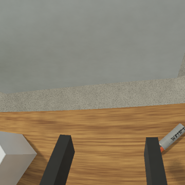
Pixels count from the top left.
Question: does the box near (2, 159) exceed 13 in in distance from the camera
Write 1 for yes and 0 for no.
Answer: 0

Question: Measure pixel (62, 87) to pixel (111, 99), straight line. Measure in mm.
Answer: 398 mm.

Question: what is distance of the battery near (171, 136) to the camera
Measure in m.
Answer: 0.197 m.

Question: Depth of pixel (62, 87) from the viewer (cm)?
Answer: 129.4 cm.

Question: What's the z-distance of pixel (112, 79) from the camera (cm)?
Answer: 111.6 cm.

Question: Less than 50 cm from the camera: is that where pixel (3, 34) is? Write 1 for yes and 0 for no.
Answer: 0

